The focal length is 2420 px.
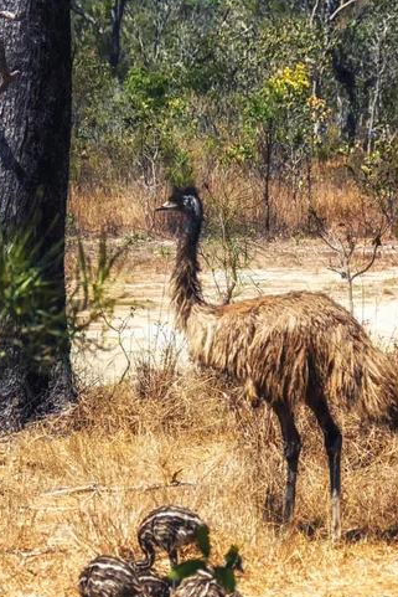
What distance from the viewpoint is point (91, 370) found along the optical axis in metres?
18.3

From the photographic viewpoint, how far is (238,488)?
12826mm

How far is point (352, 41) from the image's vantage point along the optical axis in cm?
6792

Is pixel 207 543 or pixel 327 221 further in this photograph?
pixel 327 221

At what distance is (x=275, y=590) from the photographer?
35.7 feet

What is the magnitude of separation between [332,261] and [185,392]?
16.9 meters

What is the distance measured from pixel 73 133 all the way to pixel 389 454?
130 feet

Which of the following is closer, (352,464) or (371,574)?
(371,574)

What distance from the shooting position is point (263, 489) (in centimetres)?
1285

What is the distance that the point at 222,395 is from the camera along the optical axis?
1598 cm

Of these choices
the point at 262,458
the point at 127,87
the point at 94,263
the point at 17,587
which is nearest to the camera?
the point at 17,587

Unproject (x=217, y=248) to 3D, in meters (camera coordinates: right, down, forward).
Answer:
(0.20, -0.53, 26.11)

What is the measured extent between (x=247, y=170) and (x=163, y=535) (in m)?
28.1

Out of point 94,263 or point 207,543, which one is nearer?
point 207,543

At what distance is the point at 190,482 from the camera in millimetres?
13476

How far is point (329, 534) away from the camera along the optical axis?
1189cm

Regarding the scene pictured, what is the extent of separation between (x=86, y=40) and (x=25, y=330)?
190ft

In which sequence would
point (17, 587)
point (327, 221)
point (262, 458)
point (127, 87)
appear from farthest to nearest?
1. point (127, 87)
2. point (327, 221)
3. point (262, 458)
4. point (17, 587)

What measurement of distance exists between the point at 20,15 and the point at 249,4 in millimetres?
62329

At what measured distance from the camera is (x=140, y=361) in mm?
16846

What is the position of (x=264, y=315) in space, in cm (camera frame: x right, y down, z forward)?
(32, 9, 1189)

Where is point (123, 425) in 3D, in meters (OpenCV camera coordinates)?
(-0.49, 0.81, 15.60)

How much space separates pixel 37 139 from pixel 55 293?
841 cm
